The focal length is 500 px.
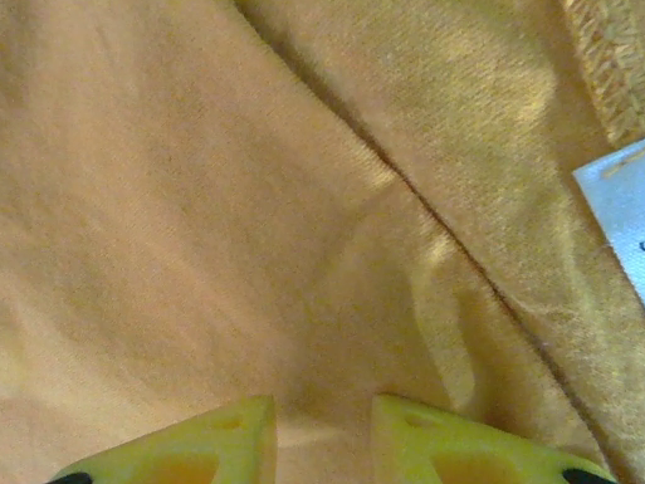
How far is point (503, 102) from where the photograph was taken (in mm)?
66

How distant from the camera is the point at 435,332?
3.22 inches

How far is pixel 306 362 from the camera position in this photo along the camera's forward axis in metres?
0.094

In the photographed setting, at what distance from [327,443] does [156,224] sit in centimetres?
5.5

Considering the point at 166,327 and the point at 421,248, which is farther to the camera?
the point at 166,327

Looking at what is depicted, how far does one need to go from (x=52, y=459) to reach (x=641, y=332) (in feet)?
0.491

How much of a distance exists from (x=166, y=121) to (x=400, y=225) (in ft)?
0.145

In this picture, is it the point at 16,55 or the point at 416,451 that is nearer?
the point at 416,451

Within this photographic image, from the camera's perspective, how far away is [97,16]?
83 mm

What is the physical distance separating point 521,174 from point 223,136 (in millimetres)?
47

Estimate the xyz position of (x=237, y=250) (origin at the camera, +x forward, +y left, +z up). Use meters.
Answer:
(0.090, 0.016, -0.002)

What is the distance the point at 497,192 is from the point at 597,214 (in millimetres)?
13

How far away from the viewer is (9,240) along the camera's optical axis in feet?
0.365

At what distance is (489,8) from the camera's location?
63mm

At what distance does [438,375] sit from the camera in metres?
0.083

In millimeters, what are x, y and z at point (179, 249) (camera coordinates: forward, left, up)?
(94, 27, -1)

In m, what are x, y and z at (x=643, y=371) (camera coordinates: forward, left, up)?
(0.074, -0.048, -0.019)

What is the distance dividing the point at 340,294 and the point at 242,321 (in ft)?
0.071

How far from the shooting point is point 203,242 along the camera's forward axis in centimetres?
9.2

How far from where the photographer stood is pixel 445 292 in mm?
80

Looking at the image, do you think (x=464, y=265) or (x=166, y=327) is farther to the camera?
(x=166, y=327)
